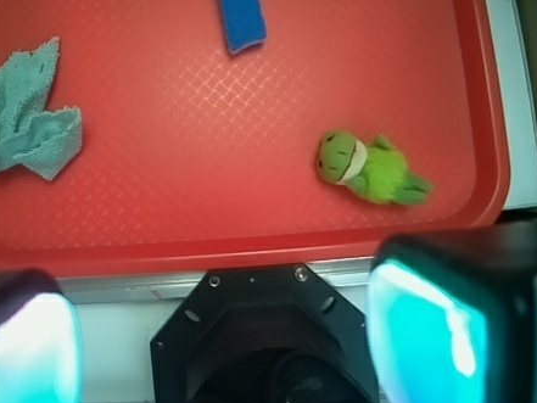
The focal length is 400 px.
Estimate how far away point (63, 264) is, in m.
0.275
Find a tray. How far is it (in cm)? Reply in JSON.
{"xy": [224, 242], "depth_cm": 28.5}
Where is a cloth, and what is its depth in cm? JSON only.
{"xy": [22, 115], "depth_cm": 27.6}
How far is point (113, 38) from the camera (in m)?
0.298
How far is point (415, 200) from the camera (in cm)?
28.1
